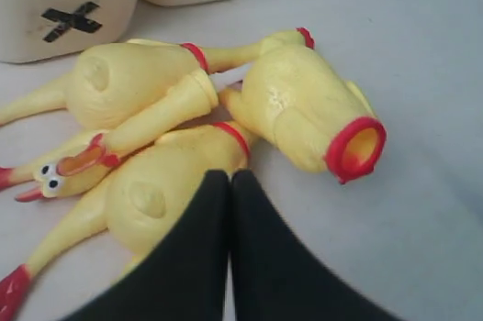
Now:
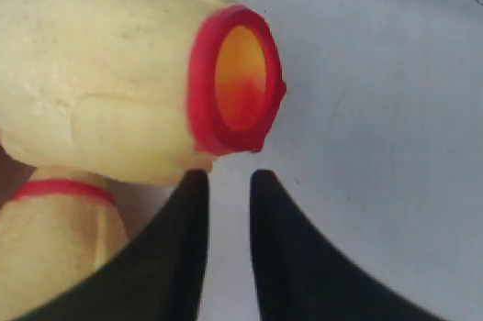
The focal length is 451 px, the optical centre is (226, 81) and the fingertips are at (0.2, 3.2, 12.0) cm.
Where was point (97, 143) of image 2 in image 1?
[285, 127]
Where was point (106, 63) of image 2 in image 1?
[311, 101]
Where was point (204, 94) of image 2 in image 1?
[342, 142]
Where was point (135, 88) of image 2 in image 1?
[317, 119]
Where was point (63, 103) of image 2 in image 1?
[282, 104]
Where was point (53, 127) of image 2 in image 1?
[270, 109]
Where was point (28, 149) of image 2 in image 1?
[248, 109]
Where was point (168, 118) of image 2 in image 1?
[322, 139]
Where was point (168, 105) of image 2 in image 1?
[326, 134]
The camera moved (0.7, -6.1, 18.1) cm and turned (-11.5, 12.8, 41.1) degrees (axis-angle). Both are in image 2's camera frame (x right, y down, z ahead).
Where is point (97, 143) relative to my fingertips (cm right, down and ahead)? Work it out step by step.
Match in image 1: (285, 127)
Lens distortion: small
With the camera's turn undone = (285, 127) rotated by (11.5, -12.8, -41.1) degrees = (176, 28)
Shift in y = 28 - 143 = -115 px
Pixels from centre = 28 - 81 = -53 px
Depth = (focal length × move down - pixels from centre × move ahead) / shift = (451 × (-6.1) - (-53) × 18.1) / (-115) = (-2751.1 - (-959.3)) / (-115) = -1791.8 / (-115) = 15.6 cm
Right of the camera = (x - centre x) × depth / focal length = (97 - 226) × 15.6 / 451 = -4.5 cm
Down from the camera = (y - centre y) × depth / focal length = (143 - 81) × 15.6 / 451 = 2.1 cm
From the fingertips = (right, down, depth) - fingertips = (-4.5, 2.1, 15.6) - (0.2, 3.2, 12.0) = (-4.7, -1.1, 3.6) cm
Would closing now pinch that exact spot? no
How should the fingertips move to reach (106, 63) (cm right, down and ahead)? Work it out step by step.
Match in image 1: (311, 101)
Lens distortion: small
With the camera's turn undone = (311, 101) rotated by (11.5, -12.8, -41.1) degrees = (179, -9)
Shift in x = 179 - 106 = 73 px
Pixels from centre = 179 - 226 = -47 px
Depth = (focal length × move right - pixels from centre × move ahead) / shift = (451 × 0.7 - (-47) × 18.1) / 73 = (315.7 - (-850.7)) / 73 = 1166.4 / 73 = 16.0 cm
Right of the camera = (x - centre x) × depth / focal length = (106 - 226) × 16.0 / 451 = -4.3 cm
Down from the camera = (y - centre y) × depth / focal length = (63 - 81) × 16.0 / 451 = -0.6 cm
From the fingertips = (right, down, depth) - fingertips = (-4.3, -0.6, 16.0) - (0.2, 3.2, 12.0) = (-4.5, -3.8, 4.0) cm
Would closing now pinch that exact spot? no
